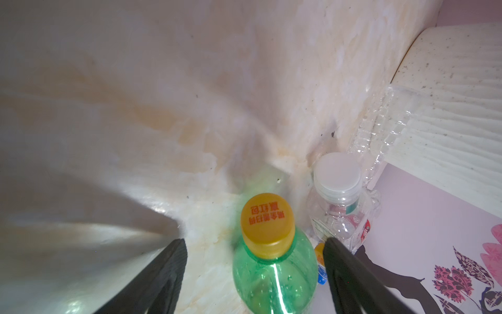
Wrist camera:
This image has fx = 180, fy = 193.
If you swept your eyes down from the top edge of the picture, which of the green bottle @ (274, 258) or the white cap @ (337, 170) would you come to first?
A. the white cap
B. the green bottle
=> A.
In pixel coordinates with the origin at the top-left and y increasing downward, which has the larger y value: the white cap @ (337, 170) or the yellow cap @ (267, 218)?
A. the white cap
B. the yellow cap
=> B.
